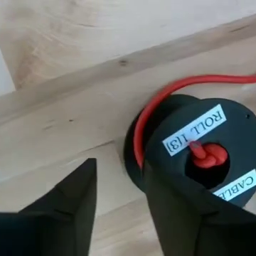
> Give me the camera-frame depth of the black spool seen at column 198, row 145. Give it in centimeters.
About 12.0cm
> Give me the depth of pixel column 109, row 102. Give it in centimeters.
About 13.2cm
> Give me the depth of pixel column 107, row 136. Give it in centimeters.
About 13.5cm
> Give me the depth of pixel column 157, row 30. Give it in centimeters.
About 13.5cm
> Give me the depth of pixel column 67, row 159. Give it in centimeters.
About 12.9cm
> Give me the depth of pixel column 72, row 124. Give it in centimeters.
About 12.7cm
